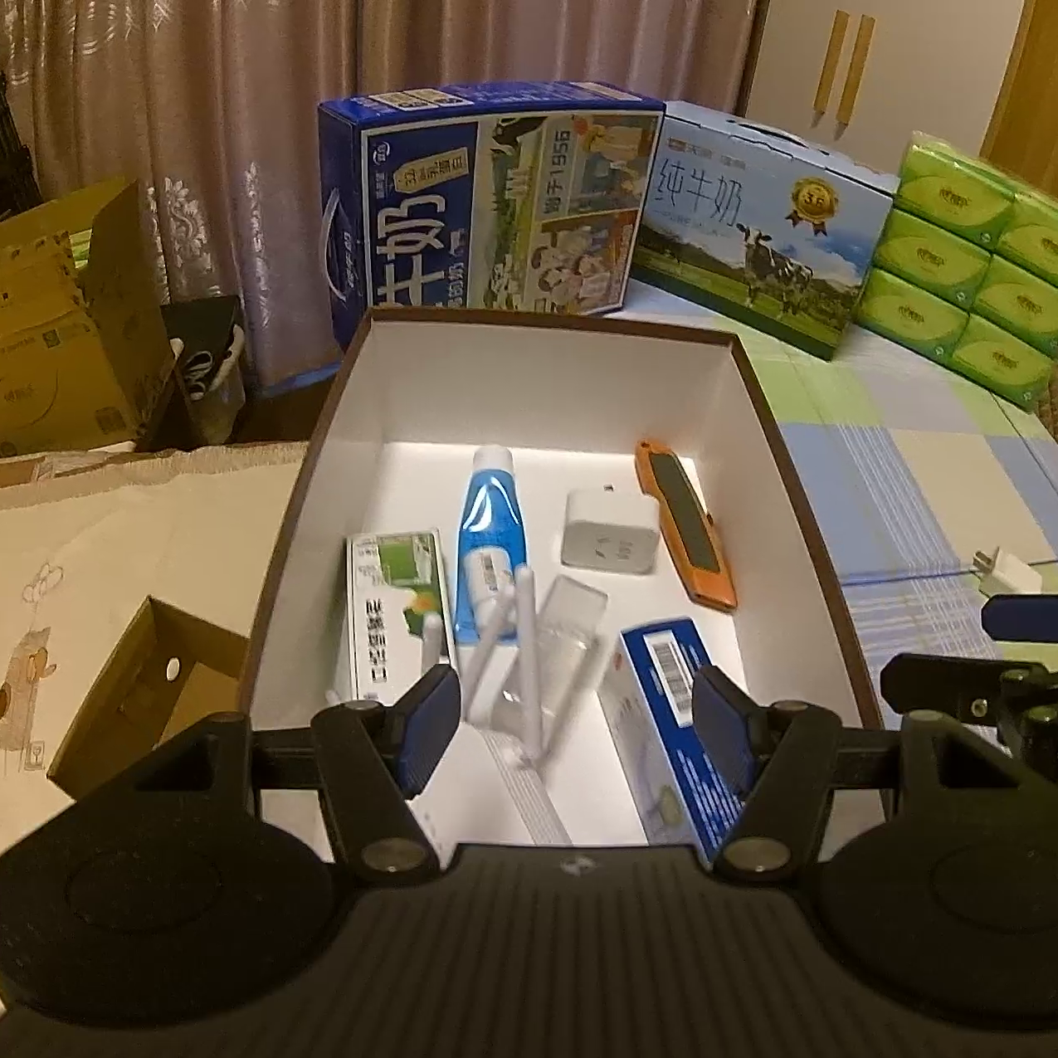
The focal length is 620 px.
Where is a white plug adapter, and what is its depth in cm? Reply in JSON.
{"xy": [610, 543], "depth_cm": 37.5}
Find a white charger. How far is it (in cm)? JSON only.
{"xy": [1008, 571], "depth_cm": 41.2}
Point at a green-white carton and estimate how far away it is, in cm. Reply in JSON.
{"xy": [398, 618], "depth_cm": 31.8}
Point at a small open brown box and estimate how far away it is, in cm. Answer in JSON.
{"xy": [145, 689], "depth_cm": 48.4}
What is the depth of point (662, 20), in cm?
101.8
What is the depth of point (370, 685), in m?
0.290
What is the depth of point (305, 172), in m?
1.197
